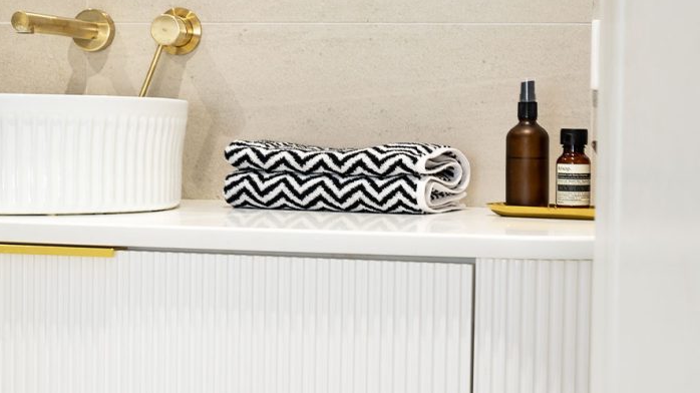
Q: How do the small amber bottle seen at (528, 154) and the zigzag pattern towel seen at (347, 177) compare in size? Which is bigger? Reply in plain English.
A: Between the small amber bottle seen at (528, 154) and the zigzag pattern towel seen at (347, 177), the physically larger object is the zigzag pattern towel.
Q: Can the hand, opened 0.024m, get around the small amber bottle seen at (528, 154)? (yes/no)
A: No.
